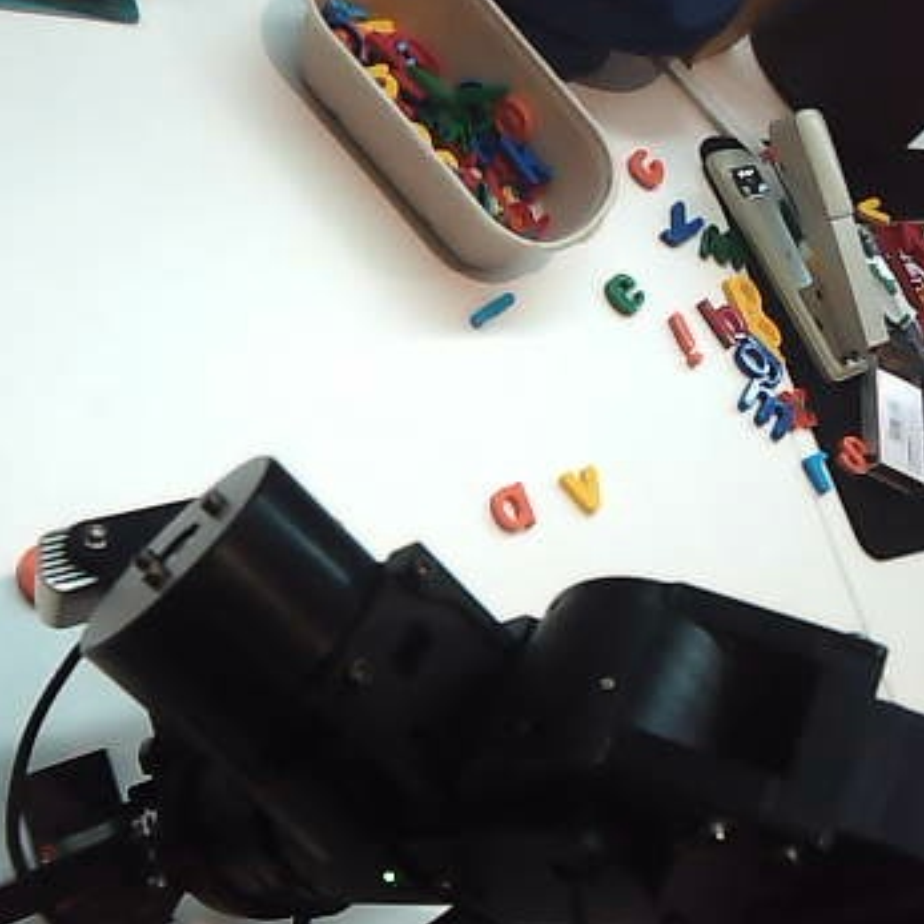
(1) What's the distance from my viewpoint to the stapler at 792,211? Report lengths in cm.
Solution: 74.6
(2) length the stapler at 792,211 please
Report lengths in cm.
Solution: 13.7
